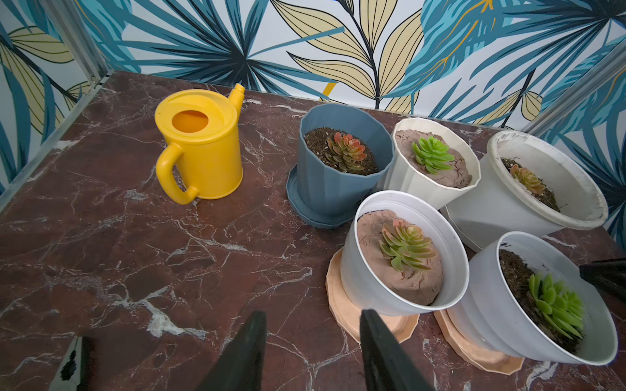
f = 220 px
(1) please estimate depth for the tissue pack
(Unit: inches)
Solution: tissue pack not visible
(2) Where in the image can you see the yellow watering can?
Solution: (199, 152)
